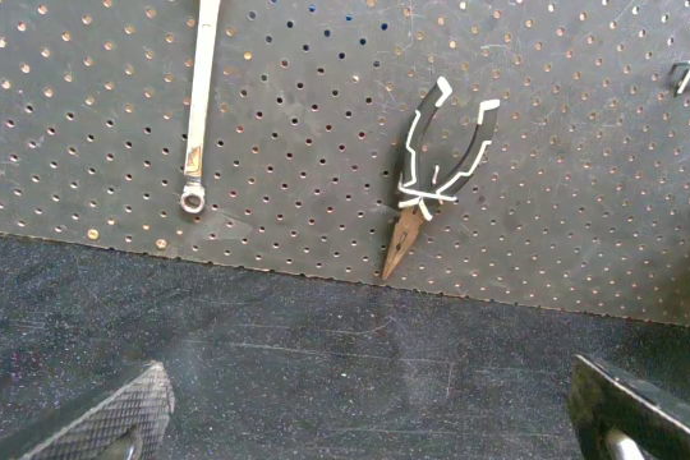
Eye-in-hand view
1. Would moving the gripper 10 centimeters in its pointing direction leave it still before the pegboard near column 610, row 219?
Yes
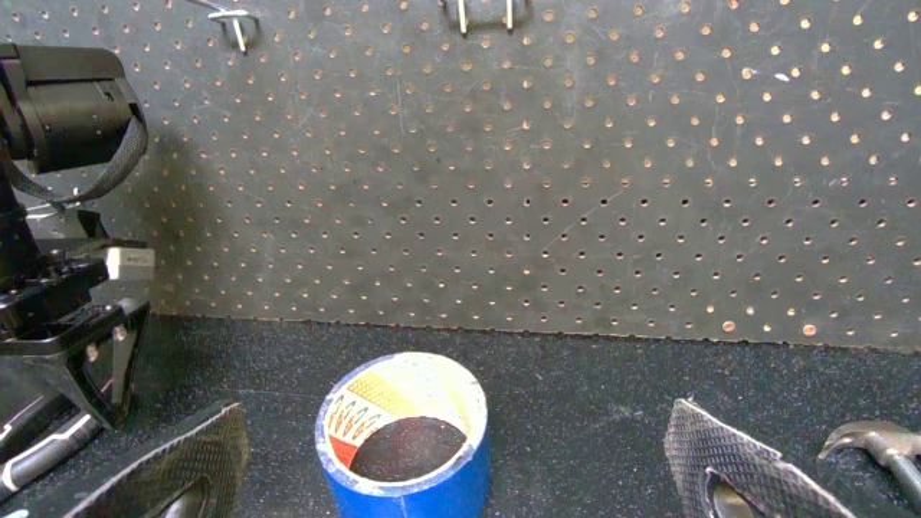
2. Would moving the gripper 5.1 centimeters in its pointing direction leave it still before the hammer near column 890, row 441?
Yes
